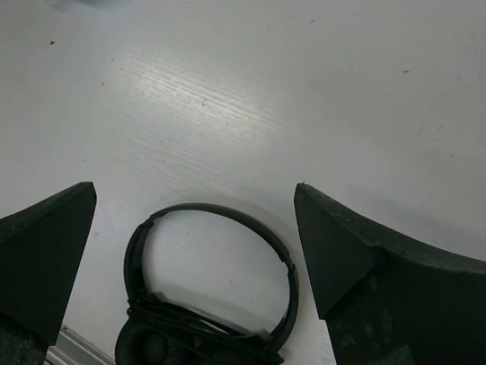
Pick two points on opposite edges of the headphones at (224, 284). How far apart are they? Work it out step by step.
Physical span ≈ 15.5 cm
Edges: (126, 284), (296, 284)
Span in pixels = 296 - 126 = 170 px
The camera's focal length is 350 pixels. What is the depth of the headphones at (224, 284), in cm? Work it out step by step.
Depth = focal length · physical span / span in pixels = 350 · 15.5 / 170 = 31.9 cm
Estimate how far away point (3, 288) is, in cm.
8.5
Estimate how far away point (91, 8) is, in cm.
36.6
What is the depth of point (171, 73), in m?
0.340
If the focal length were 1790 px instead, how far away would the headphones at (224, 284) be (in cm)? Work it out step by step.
Depth = focal length · physical span / span in pixels = 1790 · 15.5 / 170 = 163.2 cm
